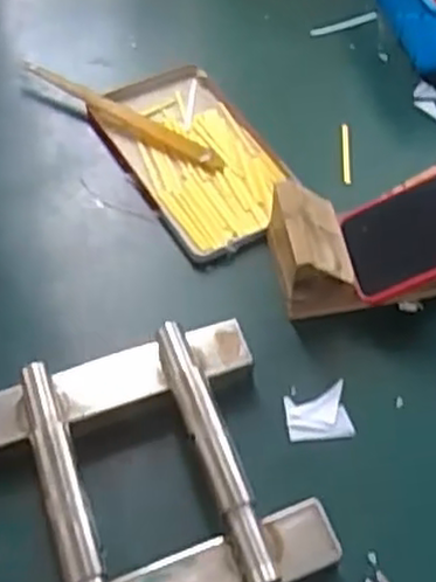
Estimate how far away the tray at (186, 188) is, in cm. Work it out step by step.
Opposite edges: (140, 81), (255, 242)
Real size ~ 17.3 cm
Apparent size = sqrt((255 - 140)**2 + (242 - 81)**2) = 198 px
Focal length ~ 820 px
Distance from the camera = focal length * real size / apparent size = 820 * 17.3 / 198 = 71.6 cm
